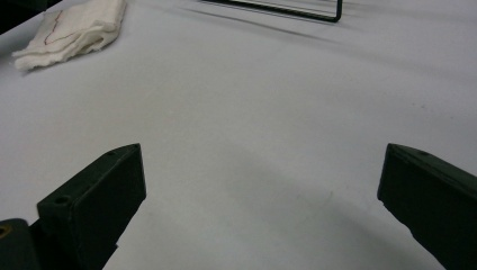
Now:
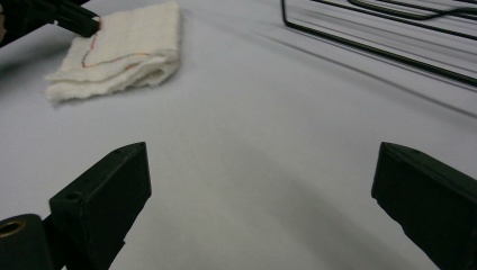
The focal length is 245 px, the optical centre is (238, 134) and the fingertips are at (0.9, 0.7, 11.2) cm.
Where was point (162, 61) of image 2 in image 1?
[100, 28]
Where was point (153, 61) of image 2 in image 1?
[93, 29]
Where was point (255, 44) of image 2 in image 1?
[174, 14]
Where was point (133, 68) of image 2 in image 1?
[79, 37]
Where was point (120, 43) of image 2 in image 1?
[74, 24]
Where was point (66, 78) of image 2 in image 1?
[31, 51]
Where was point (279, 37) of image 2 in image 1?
[192, 7]
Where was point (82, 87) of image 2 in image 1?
[44, 57]
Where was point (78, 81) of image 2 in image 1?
[40, 53]
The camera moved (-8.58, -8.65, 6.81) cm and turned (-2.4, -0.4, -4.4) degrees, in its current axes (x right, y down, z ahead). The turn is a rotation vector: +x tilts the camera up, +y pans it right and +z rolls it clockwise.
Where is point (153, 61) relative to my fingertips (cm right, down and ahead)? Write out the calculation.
In image 1: (93, 29)
Lens distortion: small
Without the rotation = (93, 29) rotated by (2.4, 0.4, 4.4) degrees = (101, 6)
Disparity in y = 6 - 61 = -55 px
Pixels from centre = 6 - 134 = -128 px
Depth = (focal length * move down - pixels from centre * move ahead) / disparity = (245 * (-8.65) - (-128) * 6.81) / (-55) = (-2119.25 - (-871.68)) / (-55) = -1247.57 / (-55) = 22.7 cm
Right of the camera = (x - centre x) * depth / focal length = (153 - 238) * 22.7 / 245 = -7.9 cm
Down from the camera = (y - centre y) * depth / focal length = (61 - 134) * 22.7 / 245 = -6.8 cm
Offset = (right, down, depth) - fingertips = (-7.9, -6.8, 22.7) - (0.9, 0.7, 11.2) = (-8.8, -7.5, 11.5) cm
If I closed now, would that point be between the fingertips? no
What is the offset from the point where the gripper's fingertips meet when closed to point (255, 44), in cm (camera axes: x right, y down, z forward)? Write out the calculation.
In image 1: (174, 14)
Lens distortion: small
Without the rotation = (174, 14) rotated by (2.4, 0.4, 4.4) degrees = (184, -3)
Disparity in x = 184 - 255 = -71 px
Pixels from centre = 184 - 238 = -54 px
Depth = (focal length * move right - pixels from centre * move ahead) / disparity = (245 * (-8.58) - (-54) * 6.81) / (-71) = (-2102.1 - (-367.74)) / (-71) = -1734.36 / (-71) = 24.4 cm
Right of the camera = (x - centre x) * depth / focal length = (255 - 238) * 24.4 / 245 = 1.7 cm
Down from the camera = (y - centre y) * depth / focal length = (44 - 134) * 24.4 / 245 = -9.0 cm
Offset = (right, down, depth) - fingertips = (1.7, -9.0, 24.4) - (0.9, 0.7, 11.2) = (0.8, -9.7, 13.2) cm
If I closed now, would that point be between the fingertips? no
